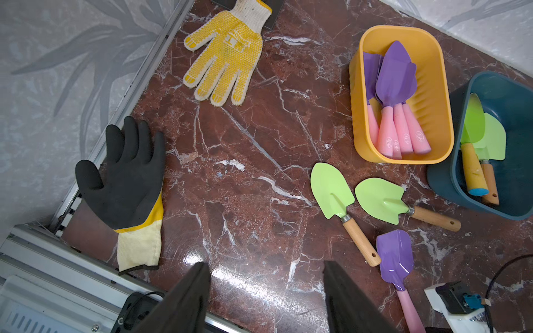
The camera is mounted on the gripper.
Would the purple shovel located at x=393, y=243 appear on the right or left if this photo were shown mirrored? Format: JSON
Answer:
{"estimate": "left"}
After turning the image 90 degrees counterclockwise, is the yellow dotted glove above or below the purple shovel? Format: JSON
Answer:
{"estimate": "below"}
